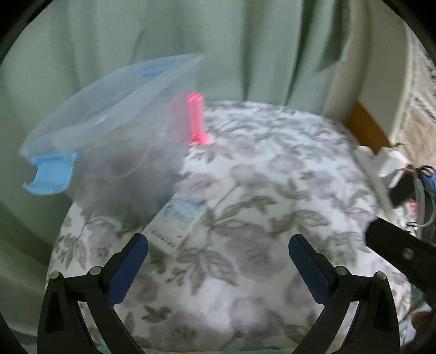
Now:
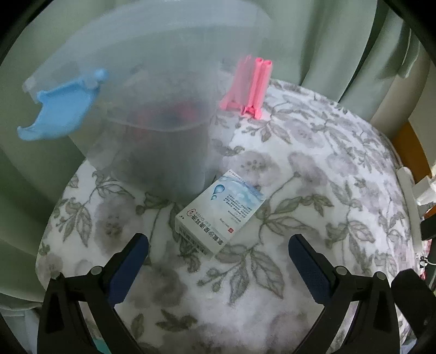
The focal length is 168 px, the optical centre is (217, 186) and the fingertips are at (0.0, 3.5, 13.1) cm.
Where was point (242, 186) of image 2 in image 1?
[186, 203]
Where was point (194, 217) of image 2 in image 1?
[153, 232]
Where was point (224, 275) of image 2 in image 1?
[185, 272]
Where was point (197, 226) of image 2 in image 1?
[156, 238]
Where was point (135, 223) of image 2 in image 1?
[117, 245]
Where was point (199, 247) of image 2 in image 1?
[162, 254]
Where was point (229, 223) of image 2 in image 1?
[178, 232]
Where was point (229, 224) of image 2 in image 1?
[177, 232]
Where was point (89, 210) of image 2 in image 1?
[83, 241]
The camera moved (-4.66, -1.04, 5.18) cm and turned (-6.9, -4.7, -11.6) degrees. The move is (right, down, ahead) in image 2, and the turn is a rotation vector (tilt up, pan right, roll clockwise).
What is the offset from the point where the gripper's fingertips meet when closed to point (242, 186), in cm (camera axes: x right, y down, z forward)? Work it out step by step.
Same point in image 1: (186, 203)
Lens distortion: small
Corrected for the turn = (186, 203) rotated by (6.9, 4.7, 11.6) degrees = (199, 178)
Shift in x = 199 - 242 = -43 px
Pixels from centre = 199 - 217 = -18 px
Depth = (focal length * move right - pixels from centre * move ahead) / shift = (168 * (-4.66) - (-18) * 5.18) / (-43) = (-782.88 - (-93.24)) / (-43) = -689.64 / (-43) = 16.0 cm
Right of the camera = (x - centre x) * depth / focal length = (242 - 217) * 16.0 / 168 = 2.4 cm
Down from the camera = (y - centre y) * depth / focal length = (186 - 186) * 16.0 / 168 = 0.0 cm
Offset = (right, down, depth) - fingertips = (2.4, 0.0, 16.0) - (0.0, 3.5, 13.1) = (2.4, -3.5, 2.9) cm
Between the fingers? no
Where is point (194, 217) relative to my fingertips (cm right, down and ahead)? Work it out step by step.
Same point in image 1: (153, 232)
Lens distortion: too large to triangulate
Depth: about 14.0 cm
Right of the camera = (x - centre x) * depth / focal length = (194 - 217) * 14.0 / 168 = -1.9 cm
Down from the camera = (y - centre y) * depth / focal length = (217 - 186) * 14.0 / 168 = 2.6 cm
Offset = (right, down, depth) - fingertips = (-1.9, 2.6, 14.0) - (0.0, 3.5, 13.1) = (-1.9, -0.9, 0.9) cm
Between the fingers? maybe
